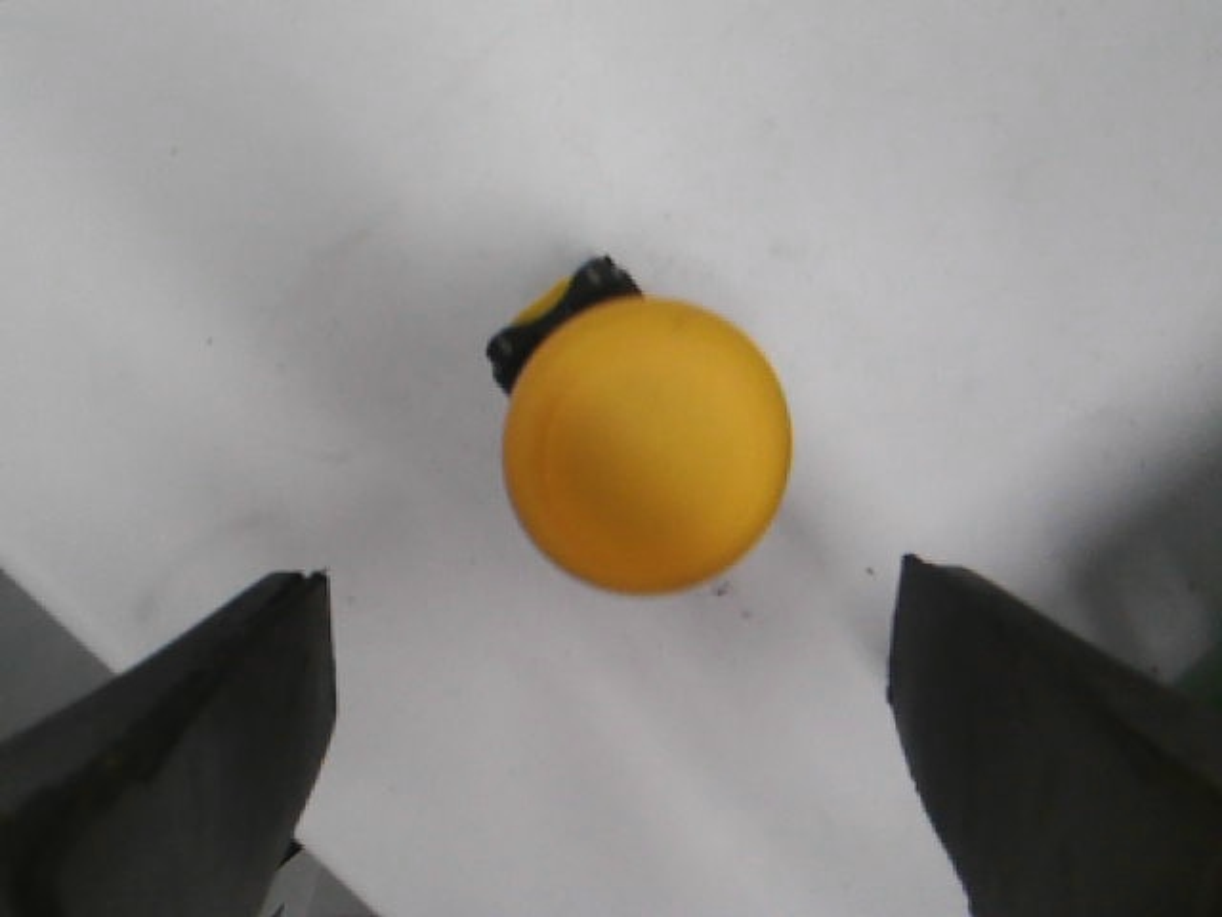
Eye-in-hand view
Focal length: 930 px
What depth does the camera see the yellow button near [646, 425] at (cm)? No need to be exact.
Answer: Around 12 cm
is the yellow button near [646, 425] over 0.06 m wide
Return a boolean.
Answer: False
